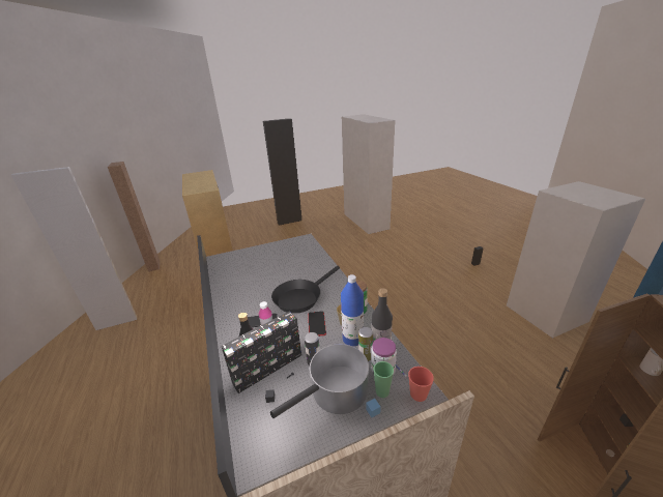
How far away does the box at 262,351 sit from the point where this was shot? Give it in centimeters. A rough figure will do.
112 centimetres

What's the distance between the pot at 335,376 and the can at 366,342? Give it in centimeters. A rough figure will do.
17 centimetres

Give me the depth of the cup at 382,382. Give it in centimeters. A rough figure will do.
103 centimetres

